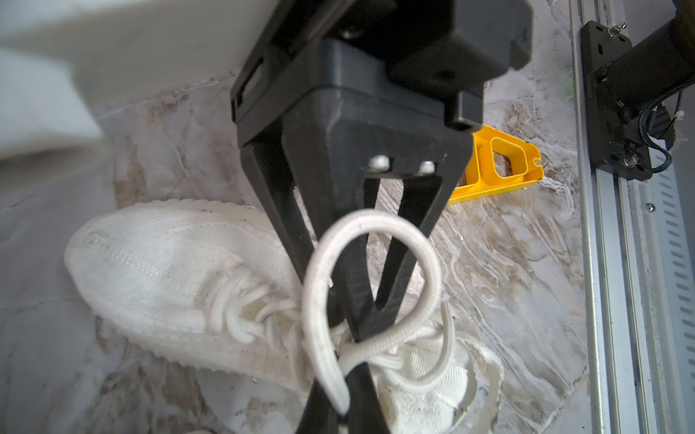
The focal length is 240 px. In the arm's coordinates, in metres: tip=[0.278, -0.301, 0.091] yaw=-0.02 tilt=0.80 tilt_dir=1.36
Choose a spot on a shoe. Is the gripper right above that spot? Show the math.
Shoe: at (182, 270)
Spot straight below the gripper: (322, 340)
Error right in the picture ≈ -0.081 m
Error up in the picture ≈ 0.038 m
Picture right, in the arm's axes = (cos(yaw), sin(yaw)) = (cos(-0.02), sin(-0.02)) = (1.000, -0.020)
Picture up, in the arm's axes = (-sin(yaw), cos(yaw)) = (0.020, 1.000)
Move = error right × picture right + error up × picture up = -0.081 × (1.000, -0.020) + 0.038 × (0.020, 1.000) = (-0.080, 0.040) m
Target = tip + move = (0.278, -0.301) + (-0.080, 0.040) = (0.198, -0.261) m
Length of the move = √((-0.080)² + 0.040²) = 0.089 m
Lined up (within 0.02 m)? 0.089 ≥ 0.02, so no
